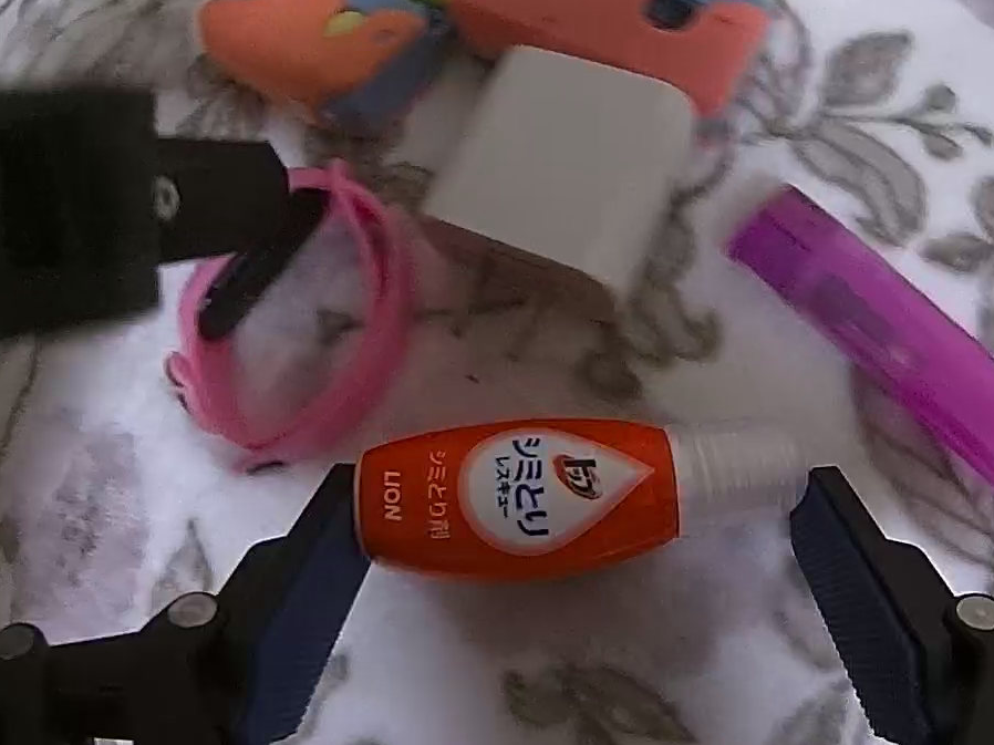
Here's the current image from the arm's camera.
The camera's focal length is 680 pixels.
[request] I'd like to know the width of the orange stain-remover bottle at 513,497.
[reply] Side to side, the width of the orange stain-remover bottle at 513,497 is about 24 millimeters.
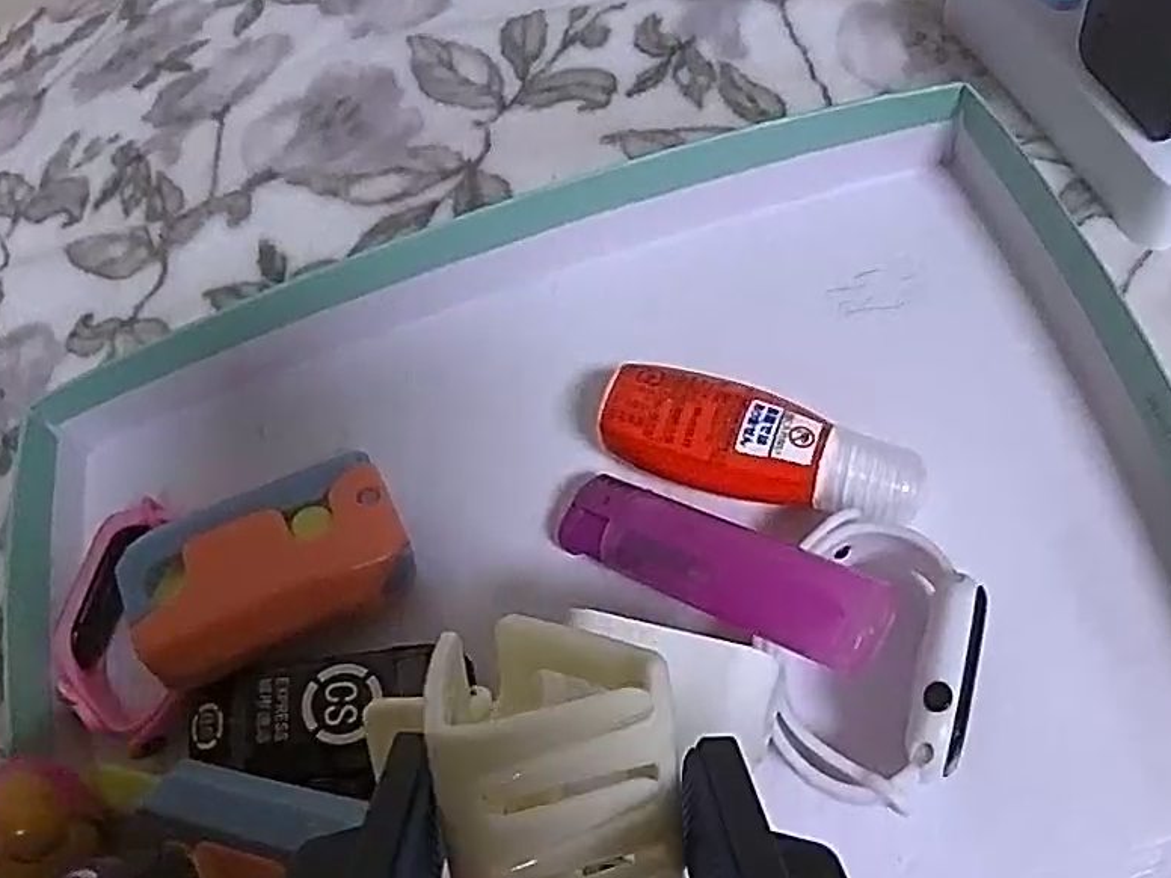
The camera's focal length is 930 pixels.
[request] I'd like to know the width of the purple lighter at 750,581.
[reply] Side to side, the width of the purple lighter at 750,581 is about 19 millimeters.
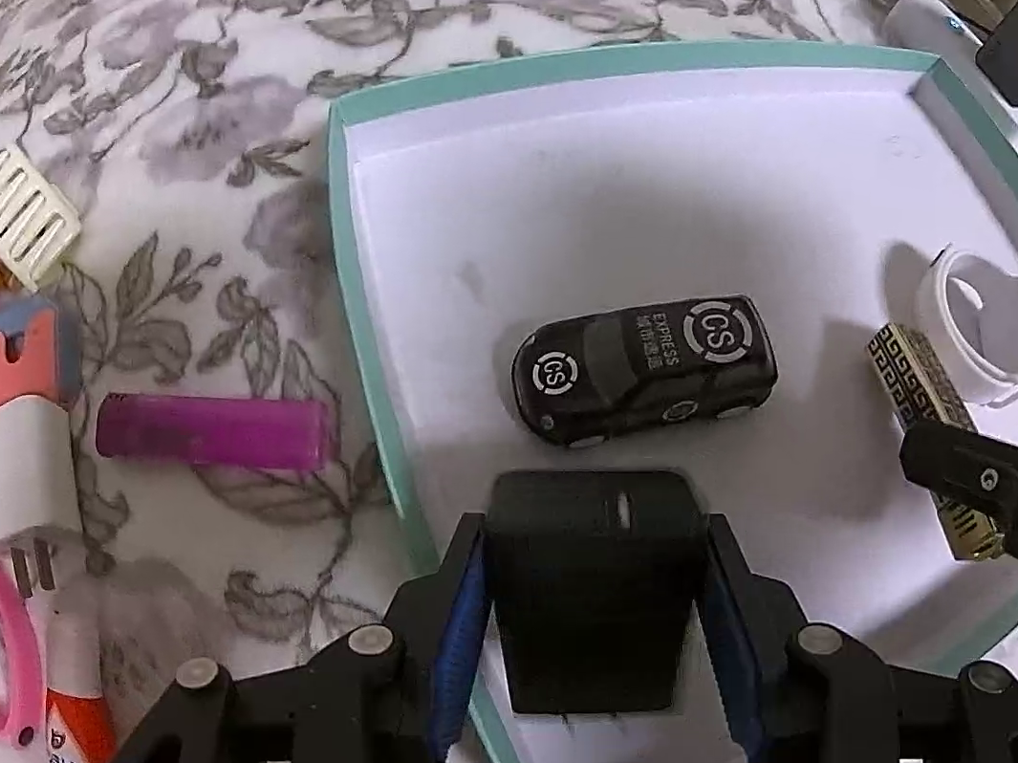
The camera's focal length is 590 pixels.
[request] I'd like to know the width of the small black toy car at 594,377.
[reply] Side to side, the width of the small black toy car at 594,377 is about 32 millimeters.
